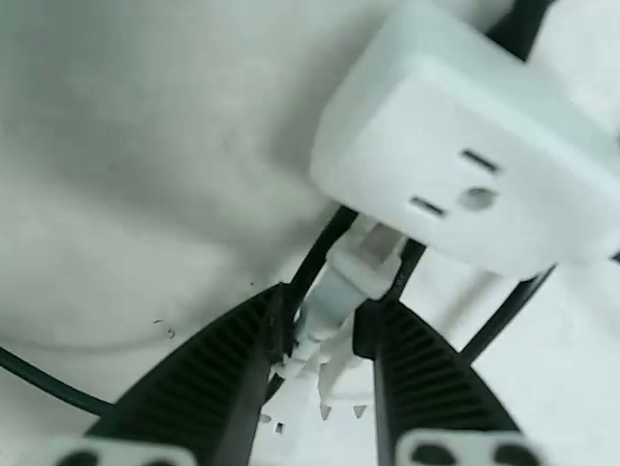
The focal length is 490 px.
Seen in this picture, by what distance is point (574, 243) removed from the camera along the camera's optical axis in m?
0.09

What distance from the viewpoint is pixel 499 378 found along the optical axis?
0.17m

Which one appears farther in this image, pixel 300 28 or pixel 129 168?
pixel 129 168

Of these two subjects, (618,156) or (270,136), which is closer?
(618,156)

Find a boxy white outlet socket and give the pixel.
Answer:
[471, 132]

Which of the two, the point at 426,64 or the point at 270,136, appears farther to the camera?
the point at 270,136

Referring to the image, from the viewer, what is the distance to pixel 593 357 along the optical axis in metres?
0.16

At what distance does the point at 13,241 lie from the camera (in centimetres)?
13.3

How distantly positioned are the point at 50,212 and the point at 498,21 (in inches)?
4.37

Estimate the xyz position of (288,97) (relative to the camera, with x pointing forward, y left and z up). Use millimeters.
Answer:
(99, 4, 27)

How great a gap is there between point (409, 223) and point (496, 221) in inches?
0.60

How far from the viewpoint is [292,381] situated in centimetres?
17.6

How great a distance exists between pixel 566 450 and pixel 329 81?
19.4 cm

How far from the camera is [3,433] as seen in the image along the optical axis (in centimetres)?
22.0

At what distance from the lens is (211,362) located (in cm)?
9.9

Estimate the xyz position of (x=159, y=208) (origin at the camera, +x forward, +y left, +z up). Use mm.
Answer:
(122, 37, 6)

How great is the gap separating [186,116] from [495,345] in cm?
11.7

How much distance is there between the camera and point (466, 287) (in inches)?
5.37
